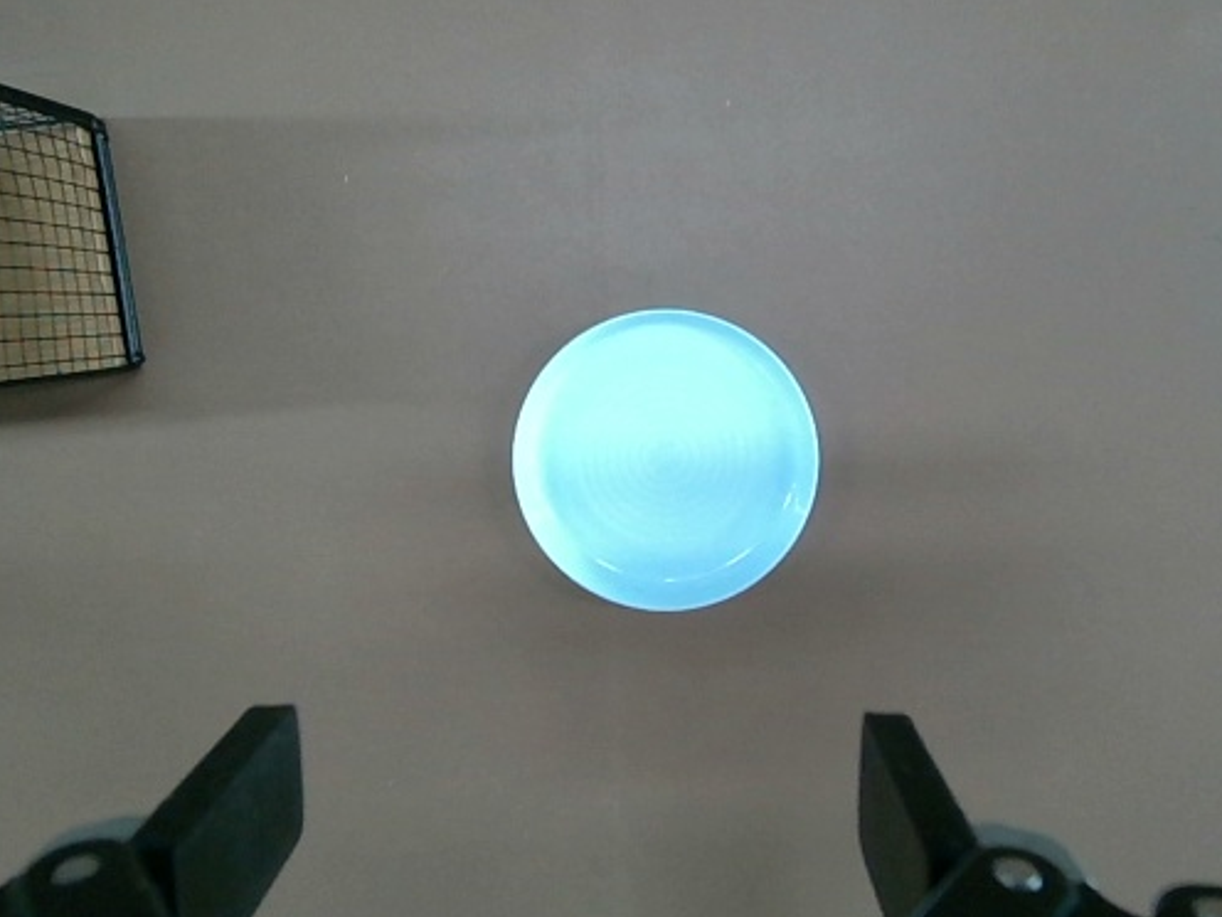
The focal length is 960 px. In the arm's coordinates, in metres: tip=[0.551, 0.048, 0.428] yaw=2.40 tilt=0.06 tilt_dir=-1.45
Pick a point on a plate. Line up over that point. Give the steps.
Plate: pixel (666, 435)
Where the gripper would land: (663, 432)
Gap right in the picture ≈ 0.002 m
Gap up in the picture ≈ -0.002 m
Picture right, in the arm's axes = (cos(yaw), sin(yaw)) = (cos(2.40), sin(2.40)) = (-0.737, 0.675)
Picture up, in the arm's axes = (-sin(yaw), cos(yaw)) = (-0.675, -0.737)
Move = gap right × picture right + gap up × picture up = 0.002 × (-0.737, 0.675) + (-0.002) × (-0.675, -0.737) = (0.000, 0.003) m
Goal = tip + move = (0.551, 0.048) + (0.000, 0.003) = (0.551, 0.051) m
Distance to move = √(0.000² + 0.003²) = 0.003 m
Lined up before the move (within 0.02 m)? 0.003 < 0.02, so yes
